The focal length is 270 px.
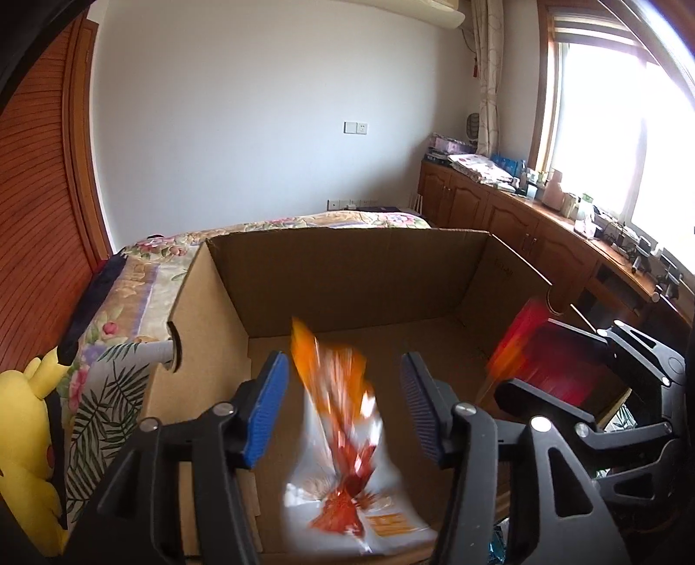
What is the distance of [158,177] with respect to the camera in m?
1.312

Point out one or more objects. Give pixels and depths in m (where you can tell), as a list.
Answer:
- floral quilt (143, 261): 0.760 m
- wooden cabinet (500, 209): 1.229 m
- open cardboard box (348, 278): 0.254 m
- orange-and-white snack bag (348, 439)
- yellow plush toy (31, 435)
- red bag (526, 343)

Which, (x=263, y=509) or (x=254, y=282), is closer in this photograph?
(x=263, y=509)

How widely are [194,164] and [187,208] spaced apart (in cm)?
30.5

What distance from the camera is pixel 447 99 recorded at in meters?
1.522

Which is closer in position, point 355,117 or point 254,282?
point 254,282

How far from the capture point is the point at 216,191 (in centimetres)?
150.8

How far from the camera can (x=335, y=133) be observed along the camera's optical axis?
152.1 cm

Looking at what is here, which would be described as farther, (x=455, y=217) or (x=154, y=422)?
(x=455, y=217)

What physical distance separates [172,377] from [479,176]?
1604 millimetres

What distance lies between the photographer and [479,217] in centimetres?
139.6

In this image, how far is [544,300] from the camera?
0.644 ft

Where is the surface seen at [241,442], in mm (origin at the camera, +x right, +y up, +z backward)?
(-31, -47, -67)

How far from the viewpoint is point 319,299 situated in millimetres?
261

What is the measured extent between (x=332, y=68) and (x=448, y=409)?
1.845 meters

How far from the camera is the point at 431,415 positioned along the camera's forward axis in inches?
3.04

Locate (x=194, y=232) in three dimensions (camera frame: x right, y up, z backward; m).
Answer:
(-0.651, 0.241, -1.013)

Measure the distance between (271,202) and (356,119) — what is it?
794 mm
